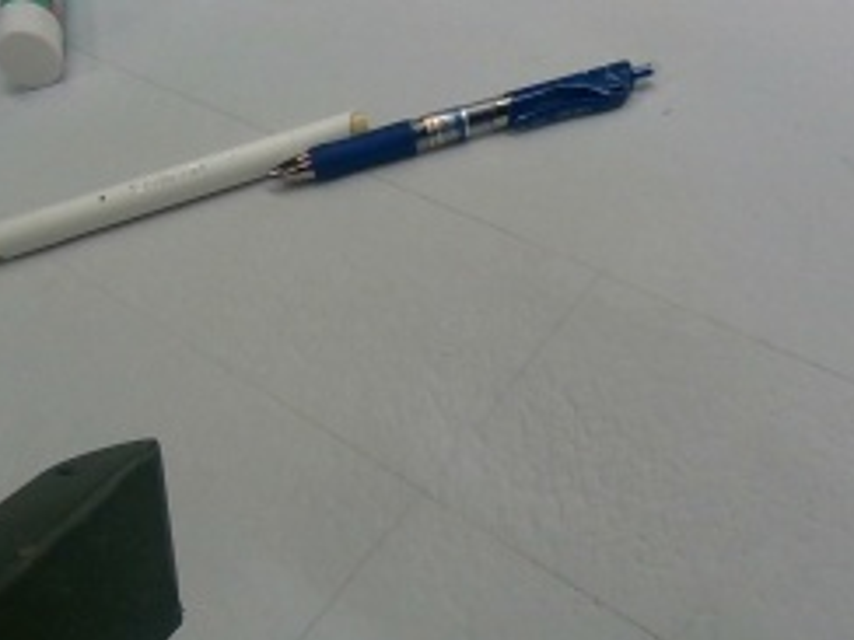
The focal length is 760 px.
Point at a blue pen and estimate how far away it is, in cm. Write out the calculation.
Position in the image: (593, 92)
Edges: (276, 177), (647, 76)
Span in the image = sqrt((647 - 276)**2 + (177 - 76)**2) = 385 px
True span ~ 14.4 cm
Depth = focal length * true span / span in the image = 760 * 14.4 / 385 = 28.4 cm
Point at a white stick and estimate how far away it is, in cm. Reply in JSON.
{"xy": [225, 169], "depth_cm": 28.0}
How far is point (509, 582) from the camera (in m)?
0.188
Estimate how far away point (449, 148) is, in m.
0.280
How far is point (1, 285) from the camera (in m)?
0.267
